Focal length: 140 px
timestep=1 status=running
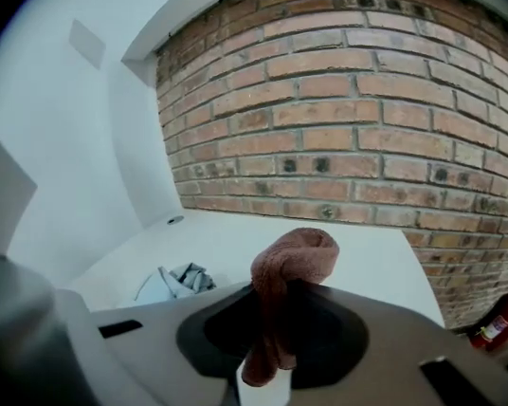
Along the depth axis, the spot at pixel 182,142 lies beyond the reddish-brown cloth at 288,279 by 0.409 m.
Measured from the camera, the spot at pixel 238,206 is 0.479 m away.
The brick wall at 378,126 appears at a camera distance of 0.217 m.
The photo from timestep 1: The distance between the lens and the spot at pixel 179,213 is 0.592 m.
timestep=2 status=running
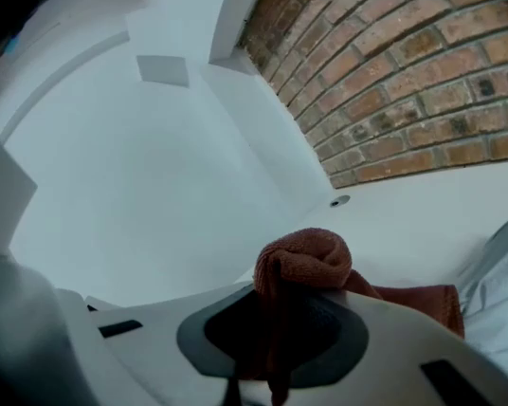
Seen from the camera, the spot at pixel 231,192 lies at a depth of 0.437 m.
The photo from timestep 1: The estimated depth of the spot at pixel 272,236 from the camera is 0.342 m.
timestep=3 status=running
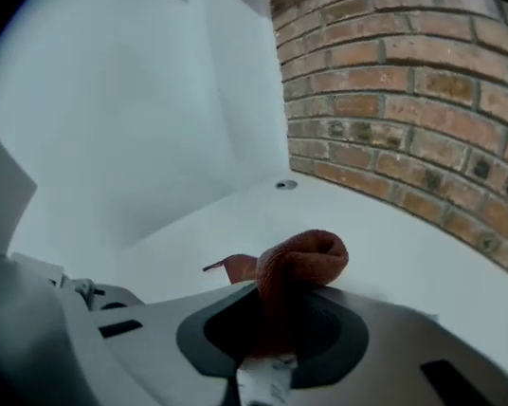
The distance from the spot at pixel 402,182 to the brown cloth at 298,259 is 0.325 m.
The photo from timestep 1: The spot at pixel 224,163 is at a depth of 0.441 m.
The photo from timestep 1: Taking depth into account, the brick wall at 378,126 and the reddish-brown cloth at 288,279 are 0.345 m apart.
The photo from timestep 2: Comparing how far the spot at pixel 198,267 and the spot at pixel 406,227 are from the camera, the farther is the spot at pixel 198,267.
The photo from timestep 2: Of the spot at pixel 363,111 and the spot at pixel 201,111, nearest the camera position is the spot at pixel 363,111.
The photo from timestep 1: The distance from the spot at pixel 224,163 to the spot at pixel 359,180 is 0.379 m.
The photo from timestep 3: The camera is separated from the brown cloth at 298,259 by 0.089 m.
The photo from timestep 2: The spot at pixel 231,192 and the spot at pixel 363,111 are 0.432 m apart.
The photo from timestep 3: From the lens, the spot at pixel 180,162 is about 0.384 m away.
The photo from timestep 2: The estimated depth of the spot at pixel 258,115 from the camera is 0.467 m.
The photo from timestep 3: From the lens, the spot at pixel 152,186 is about 0.371 m away.
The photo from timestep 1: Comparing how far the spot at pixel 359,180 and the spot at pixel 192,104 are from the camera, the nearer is the spot at pixel 359,180.
